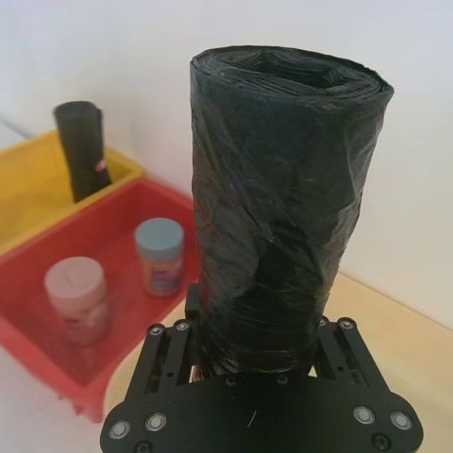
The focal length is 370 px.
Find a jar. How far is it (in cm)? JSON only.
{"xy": [159, 236], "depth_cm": 38.1}
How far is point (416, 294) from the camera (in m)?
0.349
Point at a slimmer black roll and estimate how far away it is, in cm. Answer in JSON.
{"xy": [287, 120], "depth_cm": 7.5}
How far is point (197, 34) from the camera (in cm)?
35.2
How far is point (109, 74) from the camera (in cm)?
45.6
